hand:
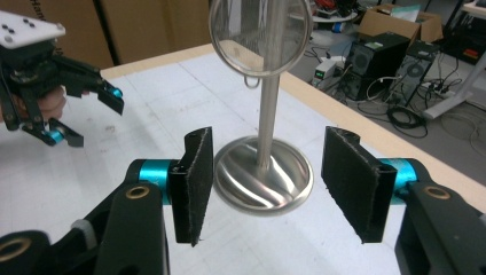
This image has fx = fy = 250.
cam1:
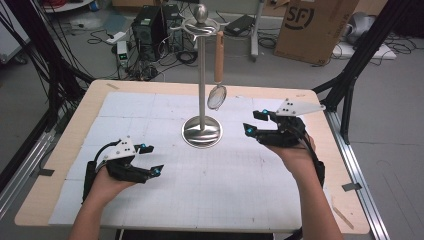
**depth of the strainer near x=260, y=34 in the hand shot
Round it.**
23 cm

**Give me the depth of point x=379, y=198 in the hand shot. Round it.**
7 cm

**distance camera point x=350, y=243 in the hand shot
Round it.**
29 cm

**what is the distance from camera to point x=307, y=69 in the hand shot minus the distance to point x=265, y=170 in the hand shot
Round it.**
173 cm

